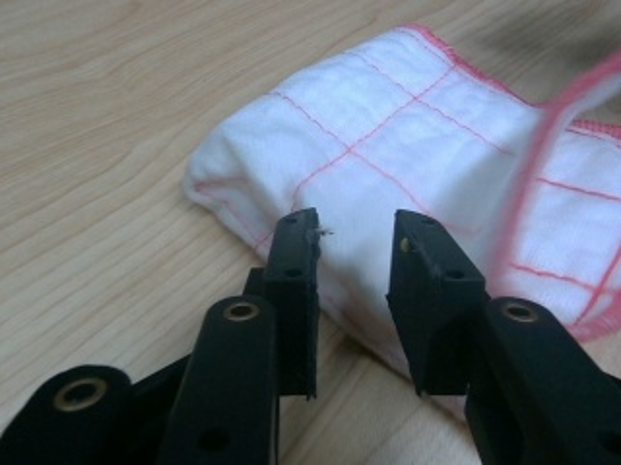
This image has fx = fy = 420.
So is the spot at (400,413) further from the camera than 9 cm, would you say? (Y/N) Y
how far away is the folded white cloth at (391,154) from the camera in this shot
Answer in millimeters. 142 mm
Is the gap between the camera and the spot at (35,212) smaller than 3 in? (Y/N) N
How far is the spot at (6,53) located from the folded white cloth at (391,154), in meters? 0.186 m
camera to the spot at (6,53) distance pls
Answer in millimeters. 195 mm
